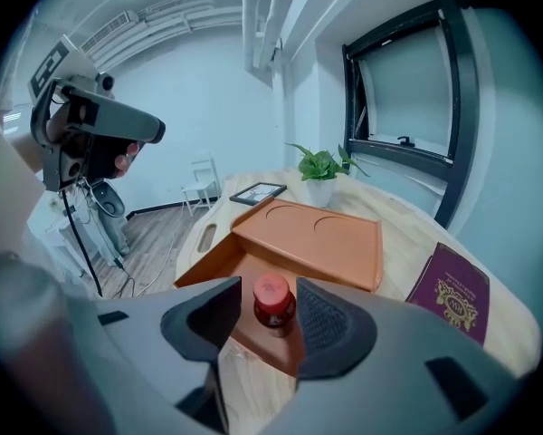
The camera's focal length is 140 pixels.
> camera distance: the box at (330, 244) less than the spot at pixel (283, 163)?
Yes.
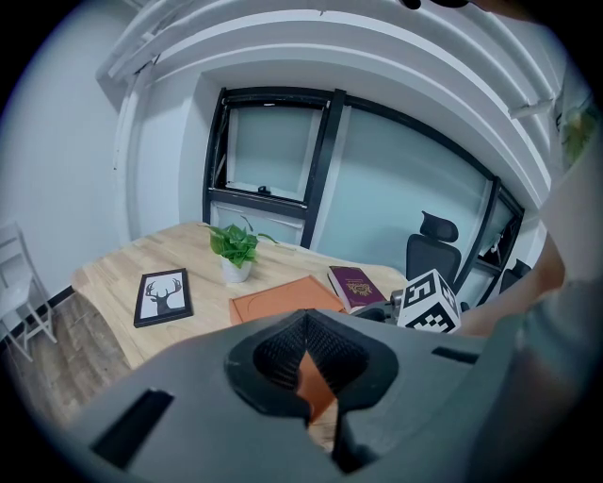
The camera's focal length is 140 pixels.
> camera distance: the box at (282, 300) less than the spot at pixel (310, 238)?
Yes.
